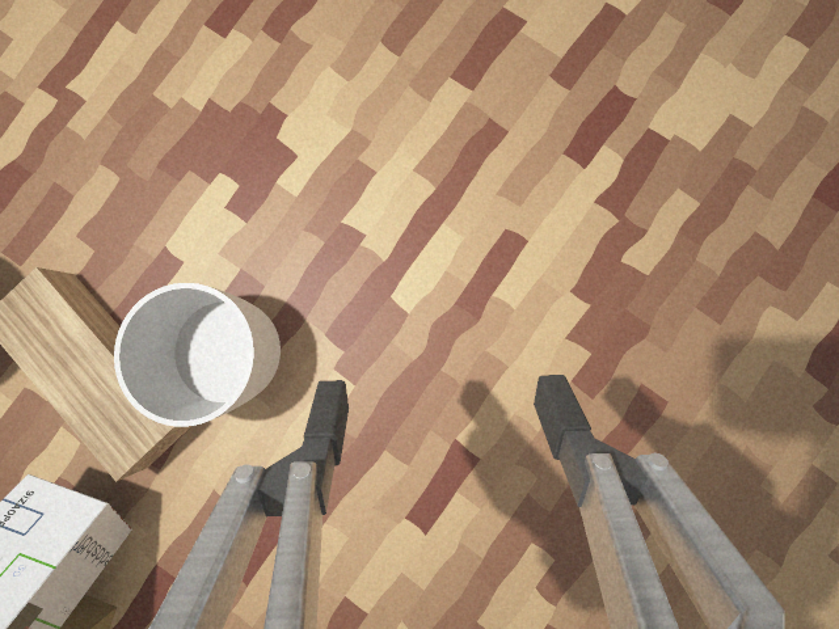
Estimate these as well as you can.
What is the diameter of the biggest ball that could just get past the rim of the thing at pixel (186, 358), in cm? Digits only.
6.6
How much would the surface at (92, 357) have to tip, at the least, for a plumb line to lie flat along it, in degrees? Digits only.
90
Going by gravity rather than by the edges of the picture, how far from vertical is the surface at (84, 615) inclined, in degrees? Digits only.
0
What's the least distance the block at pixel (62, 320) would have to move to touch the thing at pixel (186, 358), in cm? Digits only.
0.6
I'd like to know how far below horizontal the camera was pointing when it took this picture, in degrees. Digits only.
86
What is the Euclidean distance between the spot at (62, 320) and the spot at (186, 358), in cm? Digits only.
6.8
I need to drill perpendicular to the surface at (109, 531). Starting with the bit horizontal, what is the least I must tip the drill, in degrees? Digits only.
0
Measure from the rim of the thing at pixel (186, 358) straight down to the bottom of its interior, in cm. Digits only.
3.9
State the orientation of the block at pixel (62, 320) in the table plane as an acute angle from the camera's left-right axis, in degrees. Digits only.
47
